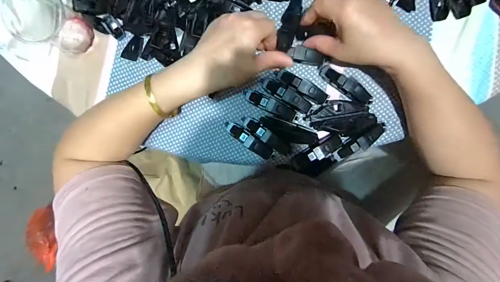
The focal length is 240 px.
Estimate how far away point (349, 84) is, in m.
0.308
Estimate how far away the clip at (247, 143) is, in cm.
34.2
